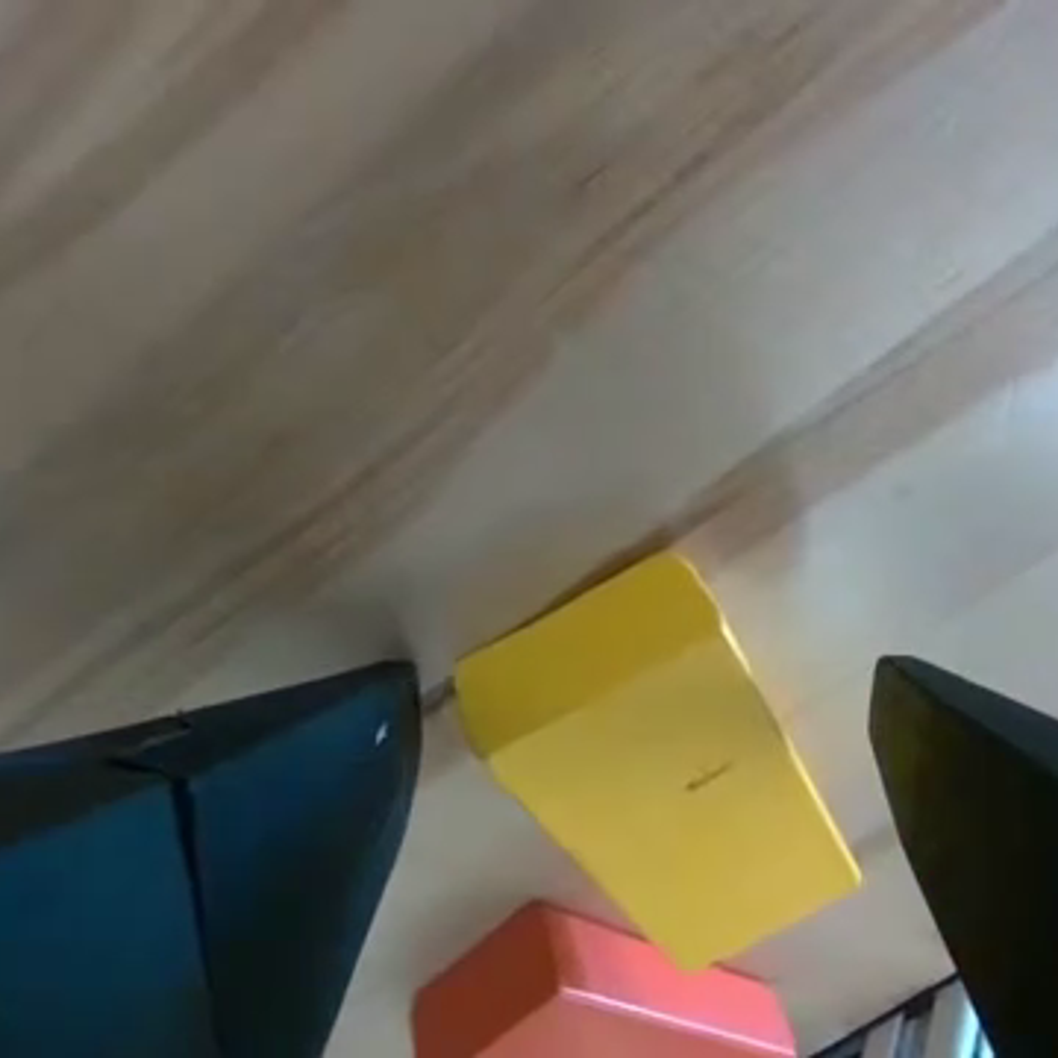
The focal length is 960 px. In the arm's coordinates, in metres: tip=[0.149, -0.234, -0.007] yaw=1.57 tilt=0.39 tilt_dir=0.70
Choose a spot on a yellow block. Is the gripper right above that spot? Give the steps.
Yellow block: at (624, 730)
Spot straight below the gripper: (632, 705)
Error right in the image ≈ -0.004 m
Error up in the image ≈ 0.005 m (measured parallel to the ground, though from here the point appears below the landing spot)
Image right, in the arm's axes = (cos(yaw), sin(yaw)) = (cos(1.57), sin(1.57)) = (0.001, 1.000)
Image up, in the arm's axes = (-sin(yaw), cos(yaw)) = (-1.000, 0.001)
Move = error right × image right + error up × image up = -0.004 × (0.001, 1.000) + 0.005 × (-1.000, 0.001) = (-0.005, -0.004) m
Target = tip + move = (0.149, -0.234) + (-0.005, -0.004) = (0.144, -0.238) m
Distance to move = √((-0.005)² + (-0.004)²) = 0.006 m
Lined up (within 0.02 m)? 0.006 < 0.02, so yes
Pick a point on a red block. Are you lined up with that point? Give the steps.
Red block: at (565, 988)
Spot straight below the gripper: (632, 705)
Error right in the image ≈ -0.010 m
Error up in the image ≈ -0.048 m
Image right, in the arm's axes = (cos(yaw), sin(yaw)) = (cos(1.57), sin(1.57)) = (0.001, 1.000)
Image up, in the arm's axes = (-sin(yaw), cos(yaw)) = (-1.000, 0.001)
Move = error right × image right + error up × image up = -0.010 × (0.001, 1.000) + (-0.048) × (-1.000, 0.001) = (0.048, -0.010) m
Target = tip + move = (0.149, -0.234) + (0.048, -0.010) = (0.197, -0.244) m
Distance to move = √(0.048² + (-0.010)²) = 0.049 m
Lined up (within 0.02 m)? 0.049 ≥ 0.02, so no
